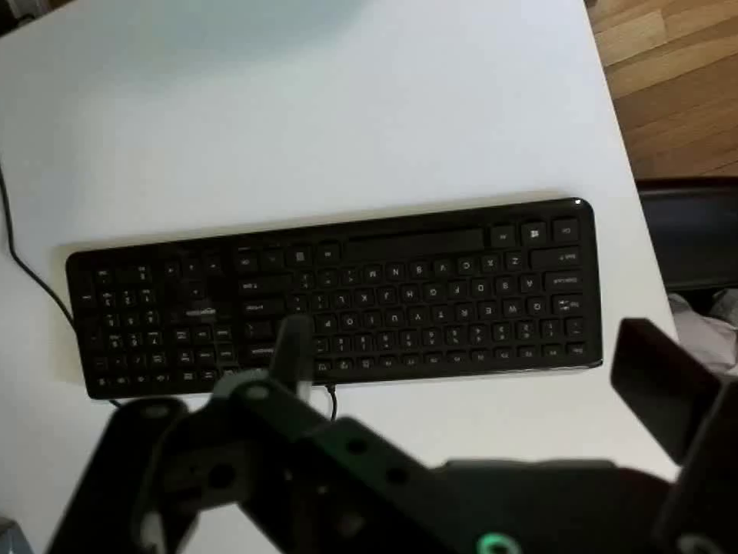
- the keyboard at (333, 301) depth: 0.469 meters
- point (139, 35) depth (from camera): 0.457 meters
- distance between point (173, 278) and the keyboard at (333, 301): 0.142 meters
